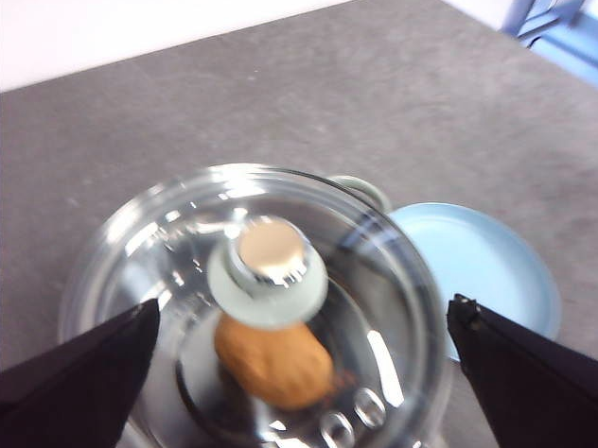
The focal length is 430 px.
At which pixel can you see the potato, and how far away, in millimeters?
(272, 363), 295 millimeters

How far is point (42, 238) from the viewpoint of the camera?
0.454 m

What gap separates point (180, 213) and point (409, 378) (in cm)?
20.2

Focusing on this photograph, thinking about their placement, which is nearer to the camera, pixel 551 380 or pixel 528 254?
pixel 551 380

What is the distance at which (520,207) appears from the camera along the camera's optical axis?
0.567 meters

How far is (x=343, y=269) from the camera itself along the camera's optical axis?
1.235 feet

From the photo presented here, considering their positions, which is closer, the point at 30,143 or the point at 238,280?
the point at 238,280

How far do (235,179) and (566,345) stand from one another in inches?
14.99

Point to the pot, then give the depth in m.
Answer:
(253, 318), 0.245 m

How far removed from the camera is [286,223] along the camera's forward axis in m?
0.259

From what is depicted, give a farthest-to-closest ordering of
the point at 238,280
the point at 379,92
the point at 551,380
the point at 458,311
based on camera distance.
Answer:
the point at 379,92 > the point at 238,280 > the point at 458,311 > the point at 551,380

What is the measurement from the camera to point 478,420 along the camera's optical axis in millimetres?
388

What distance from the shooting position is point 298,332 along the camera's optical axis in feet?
1.019

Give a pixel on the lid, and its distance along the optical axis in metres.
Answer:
[167,242], 0.327 metres

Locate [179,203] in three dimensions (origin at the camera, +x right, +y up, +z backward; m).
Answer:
(-0.091, 0.016, -0.330)

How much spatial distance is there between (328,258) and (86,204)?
28.9cm

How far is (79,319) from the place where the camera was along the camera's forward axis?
26.5 centimetres

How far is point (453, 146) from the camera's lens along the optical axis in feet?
2.066

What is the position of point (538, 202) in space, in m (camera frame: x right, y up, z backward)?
(0.323, 0.029, -0.576)

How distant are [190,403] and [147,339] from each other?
0.242 m
